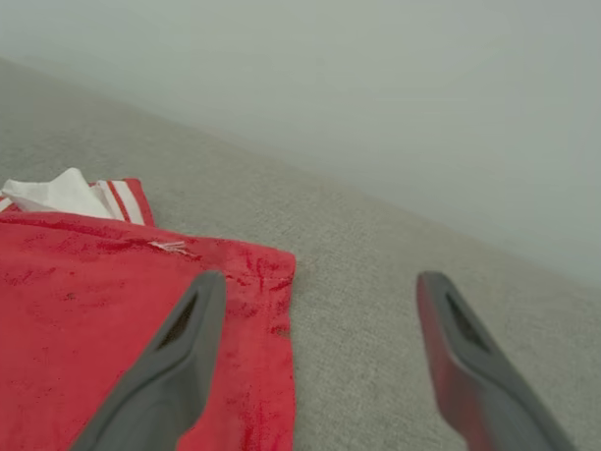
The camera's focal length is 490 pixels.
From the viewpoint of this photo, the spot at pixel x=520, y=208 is 52.7 cm away.
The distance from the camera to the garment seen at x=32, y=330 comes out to 21.3 cm.
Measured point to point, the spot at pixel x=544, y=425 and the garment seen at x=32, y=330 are 21.4 cm apart.
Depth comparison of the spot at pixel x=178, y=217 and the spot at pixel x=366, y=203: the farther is the spot at pixel x=366, y=203.
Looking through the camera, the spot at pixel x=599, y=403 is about 26.3 cm away.
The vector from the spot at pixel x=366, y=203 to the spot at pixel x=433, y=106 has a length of 17.3 cm.
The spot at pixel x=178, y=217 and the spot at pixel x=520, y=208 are 38.3 cm apart.
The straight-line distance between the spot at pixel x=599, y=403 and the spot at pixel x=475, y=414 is 24.7 cm.
